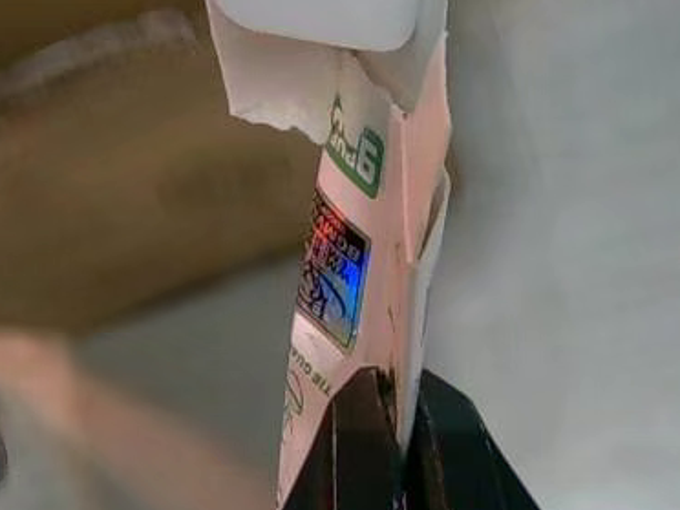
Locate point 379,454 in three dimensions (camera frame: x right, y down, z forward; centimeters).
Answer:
(0.4, 2.2, 7.9)

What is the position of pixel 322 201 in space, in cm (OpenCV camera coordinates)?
(-0.3, -0.9, 13.3)

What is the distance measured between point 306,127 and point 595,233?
0.476 meters

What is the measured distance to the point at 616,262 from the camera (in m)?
0.562

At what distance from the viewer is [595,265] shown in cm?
56.6

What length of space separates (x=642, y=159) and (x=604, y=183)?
0.033m

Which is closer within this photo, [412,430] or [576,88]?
[412,430]

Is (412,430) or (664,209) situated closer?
(412,430)

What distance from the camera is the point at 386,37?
0.316ft

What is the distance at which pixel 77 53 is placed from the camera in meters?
0.504

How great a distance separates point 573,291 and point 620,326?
0.043 m

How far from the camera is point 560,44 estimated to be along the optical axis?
0.616m

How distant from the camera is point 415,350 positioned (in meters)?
0.087

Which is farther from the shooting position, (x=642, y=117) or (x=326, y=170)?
(x=642, y=117)

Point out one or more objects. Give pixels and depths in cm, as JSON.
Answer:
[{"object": "small white carton", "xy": [353, 214], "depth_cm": 12.2}]

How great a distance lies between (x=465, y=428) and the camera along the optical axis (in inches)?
3.22

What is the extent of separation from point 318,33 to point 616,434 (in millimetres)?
508

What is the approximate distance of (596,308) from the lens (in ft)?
1.831
